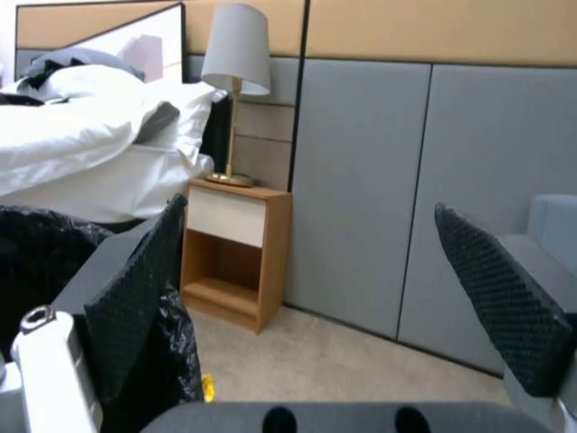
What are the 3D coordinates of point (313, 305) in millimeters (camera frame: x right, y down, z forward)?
(115, 309, 1355)

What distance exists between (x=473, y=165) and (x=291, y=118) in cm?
74.7

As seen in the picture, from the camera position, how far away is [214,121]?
55.96 inches

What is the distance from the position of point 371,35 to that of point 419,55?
200 mm

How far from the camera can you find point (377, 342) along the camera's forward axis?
121.3 centimetres

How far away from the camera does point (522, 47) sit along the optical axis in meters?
1.027

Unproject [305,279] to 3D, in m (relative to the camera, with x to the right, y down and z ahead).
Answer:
(0.076, 0.219, 1.360)

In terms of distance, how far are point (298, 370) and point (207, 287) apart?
54.1cm

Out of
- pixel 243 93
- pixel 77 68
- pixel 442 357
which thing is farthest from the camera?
pixel 243 93

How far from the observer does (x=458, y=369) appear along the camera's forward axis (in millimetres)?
1112

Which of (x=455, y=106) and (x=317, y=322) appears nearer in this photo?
(x=455, y=106)

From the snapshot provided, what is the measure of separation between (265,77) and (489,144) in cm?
88.4

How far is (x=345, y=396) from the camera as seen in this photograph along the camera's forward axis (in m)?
0.887

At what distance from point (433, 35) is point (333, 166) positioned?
0.539m

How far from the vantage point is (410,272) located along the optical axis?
1.191 m

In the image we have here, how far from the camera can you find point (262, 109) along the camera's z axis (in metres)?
1.363

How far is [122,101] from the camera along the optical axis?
3.166ft

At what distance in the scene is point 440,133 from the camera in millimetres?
1128

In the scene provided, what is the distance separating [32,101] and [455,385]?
1449mm

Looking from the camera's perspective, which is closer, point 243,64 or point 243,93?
point 243,64

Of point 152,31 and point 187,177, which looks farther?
point 152,31

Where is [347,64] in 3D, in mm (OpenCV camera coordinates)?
(248, -487, 1237)

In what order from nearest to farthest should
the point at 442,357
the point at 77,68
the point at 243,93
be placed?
the point at 77,68 → the point at 442,357 → the point at 243,93
